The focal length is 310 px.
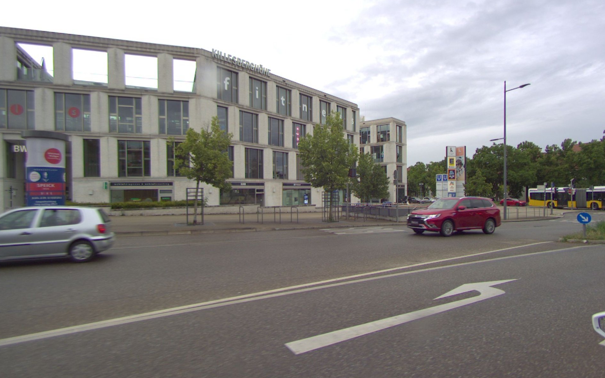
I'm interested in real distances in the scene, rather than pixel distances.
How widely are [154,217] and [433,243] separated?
15.5 meters

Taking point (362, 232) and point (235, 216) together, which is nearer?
point (362, 232)

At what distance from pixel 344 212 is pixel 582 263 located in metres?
18.8

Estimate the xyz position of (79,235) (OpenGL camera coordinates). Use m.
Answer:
(-5.57, -1.12, -7.86)

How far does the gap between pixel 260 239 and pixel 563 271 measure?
893cm

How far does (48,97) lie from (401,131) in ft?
188

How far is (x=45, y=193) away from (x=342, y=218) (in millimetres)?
15262

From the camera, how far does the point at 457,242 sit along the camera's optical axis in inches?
408

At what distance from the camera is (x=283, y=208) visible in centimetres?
2739

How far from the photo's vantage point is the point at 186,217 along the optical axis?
1904 centimetres

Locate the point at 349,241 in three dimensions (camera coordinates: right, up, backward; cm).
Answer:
(172, -181, -1133)

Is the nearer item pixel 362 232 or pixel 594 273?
pixel 594 273

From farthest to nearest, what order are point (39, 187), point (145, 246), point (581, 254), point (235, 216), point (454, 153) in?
point (454, 153)
point (235, 216)
point (39, 187)
point (145, 246)
point (581, 254)

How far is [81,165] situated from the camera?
28.5 m

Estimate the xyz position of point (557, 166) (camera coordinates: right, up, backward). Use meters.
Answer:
(54.05, 4.59, -66.11)

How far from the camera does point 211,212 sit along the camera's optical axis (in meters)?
22.9

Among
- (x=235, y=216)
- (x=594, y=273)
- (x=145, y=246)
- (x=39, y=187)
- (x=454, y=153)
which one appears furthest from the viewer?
(x=454, y=153)

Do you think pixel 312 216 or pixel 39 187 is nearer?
pixel 39 187

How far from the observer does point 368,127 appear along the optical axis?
64.8m

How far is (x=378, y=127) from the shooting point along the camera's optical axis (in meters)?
63.8

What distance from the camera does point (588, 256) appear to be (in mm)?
7662

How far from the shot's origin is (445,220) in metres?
13.3

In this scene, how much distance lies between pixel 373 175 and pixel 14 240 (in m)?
31.3
